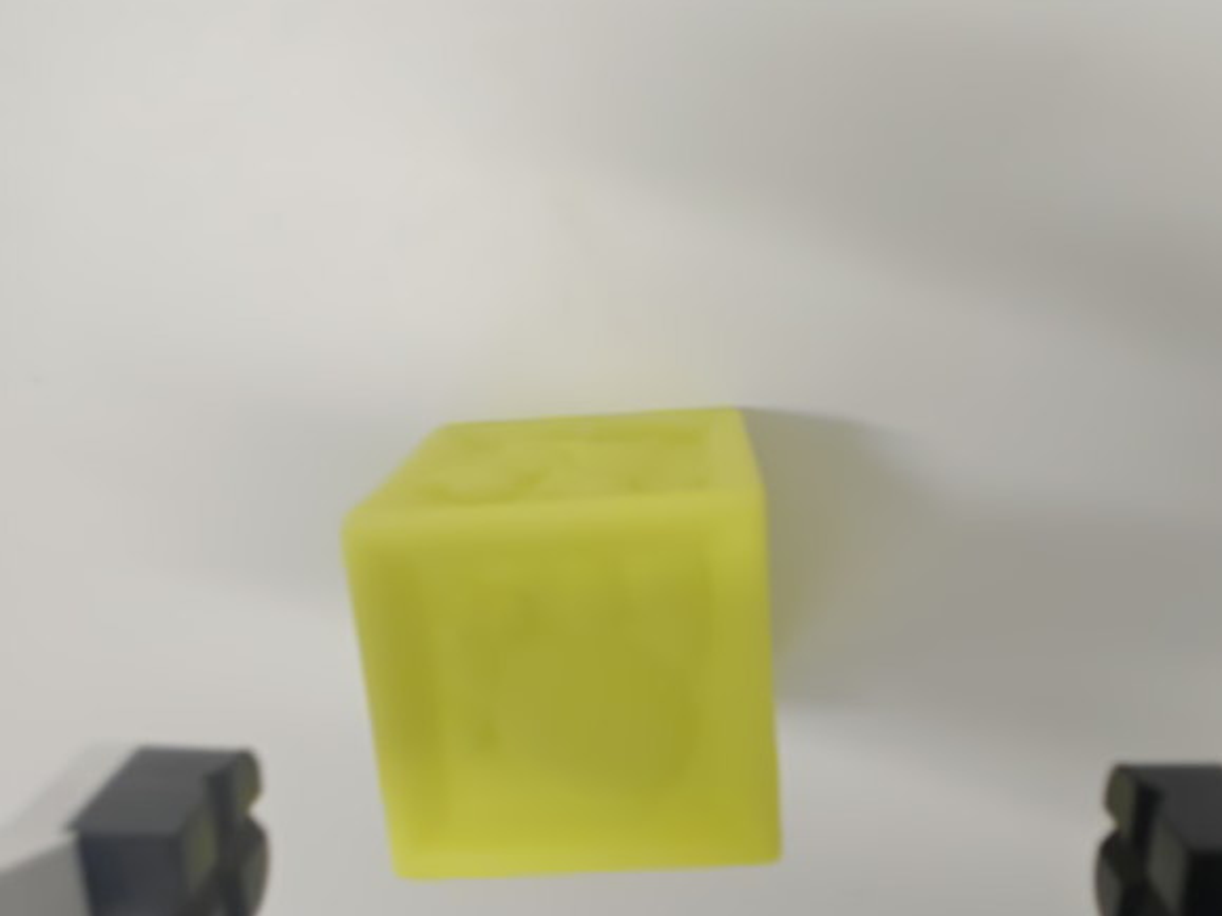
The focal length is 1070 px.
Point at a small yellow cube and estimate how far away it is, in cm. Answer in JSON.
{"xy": [560, 583], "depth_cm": 14.1}
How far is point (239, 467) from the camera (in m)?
0.186
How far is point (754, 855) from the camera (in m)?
0.149
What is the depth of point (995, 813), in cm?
20.6
